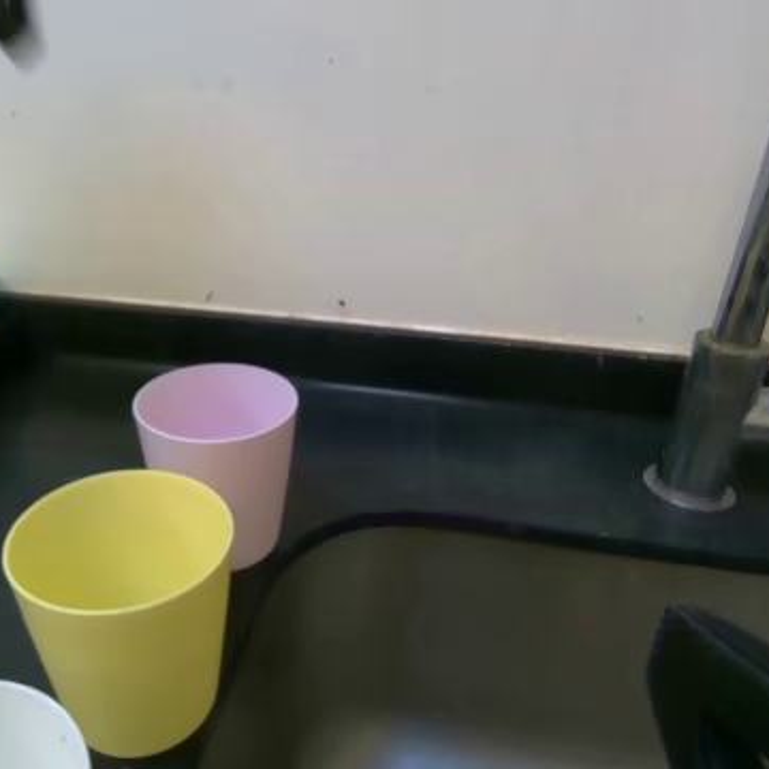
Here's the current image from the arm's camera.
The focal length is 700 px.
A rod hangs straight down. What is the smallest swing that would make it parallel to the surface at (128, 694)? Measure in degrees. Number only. 4
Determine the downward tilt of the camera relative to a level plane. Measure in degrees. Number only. 28
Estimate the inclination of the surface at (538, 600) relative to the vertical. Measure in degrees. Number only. 17
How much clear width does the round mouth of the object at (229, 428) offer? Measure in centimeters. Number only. 6.3
